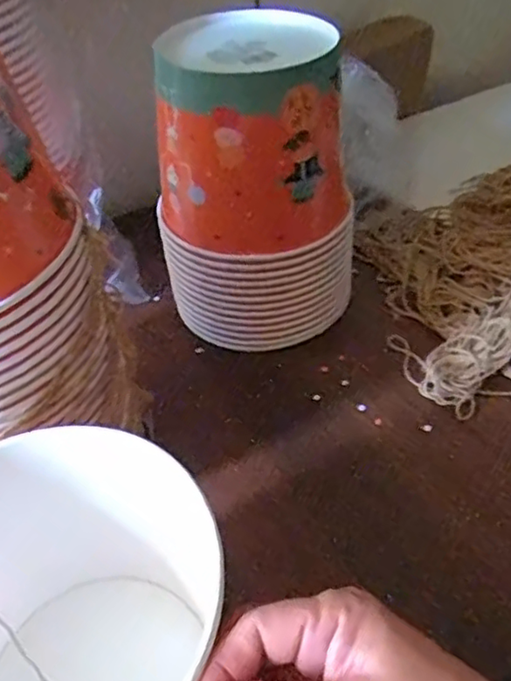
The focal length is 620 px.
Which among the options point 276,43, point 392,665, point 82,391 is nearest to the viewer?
point 392,665

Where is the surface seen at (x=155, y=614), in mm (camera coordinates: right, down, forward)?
(-62, 168, 383)

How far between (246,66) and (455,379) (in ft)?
0.929

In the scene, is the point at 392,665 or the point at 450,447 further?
the point at 450,447

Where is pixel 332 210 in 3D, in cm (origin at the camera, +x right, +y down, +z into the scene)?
(5.9, -10.0, 47.7)

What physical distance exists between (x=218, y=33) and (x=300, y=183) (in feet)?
0.445

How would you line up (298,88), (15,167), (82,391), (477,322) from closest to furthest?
(15,167)
(82,391)
(298,88)
(477,322)

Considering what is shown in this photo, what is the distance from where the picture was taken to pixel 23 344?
1.077 ft

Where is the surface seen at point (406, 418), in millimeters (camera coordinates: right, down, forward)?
(117, 60, 485)

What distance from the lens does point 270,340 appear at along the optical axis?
54.2 cm

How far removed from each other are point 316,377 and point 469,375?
0.397 feet

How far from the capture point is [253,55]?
0.447 metres

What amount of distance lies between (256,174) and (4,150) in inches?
7.62

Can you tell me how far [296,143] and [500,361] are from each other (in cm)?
23.4

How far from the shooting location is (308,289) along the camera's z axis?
1.694 feet

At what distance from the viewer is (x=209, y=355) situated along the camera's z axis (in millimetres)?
557

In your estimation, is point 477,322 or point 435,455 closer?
point 435,455

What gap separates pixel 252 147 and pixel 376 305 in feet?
0.732

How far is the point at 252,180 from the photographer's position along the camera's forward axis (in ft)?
1.436

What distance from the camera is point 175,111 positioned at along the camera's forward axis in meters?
0.432

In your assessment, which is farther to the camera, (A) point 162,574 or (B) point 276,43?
(B) point 276,43

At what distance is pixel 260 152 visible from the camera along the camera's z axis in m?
0.426

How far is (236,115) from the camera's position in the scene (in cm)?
41.1
